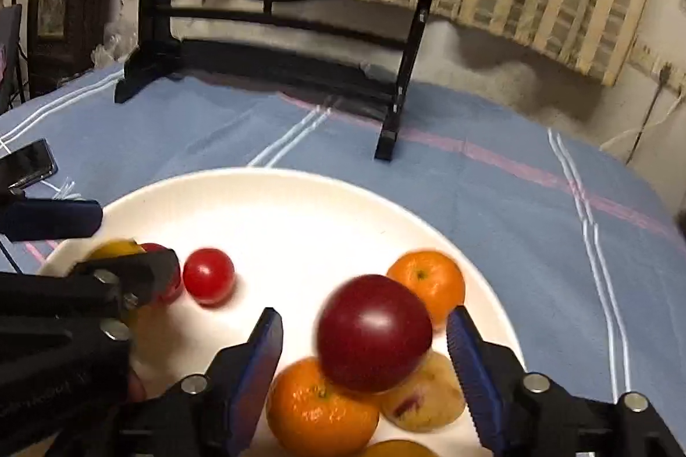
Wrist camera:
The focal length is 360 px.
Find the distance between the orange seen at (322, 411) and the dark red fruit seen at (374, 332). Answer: 4.1 cm
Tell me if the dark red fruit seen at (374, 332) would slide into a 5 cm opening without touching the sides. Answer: Yes
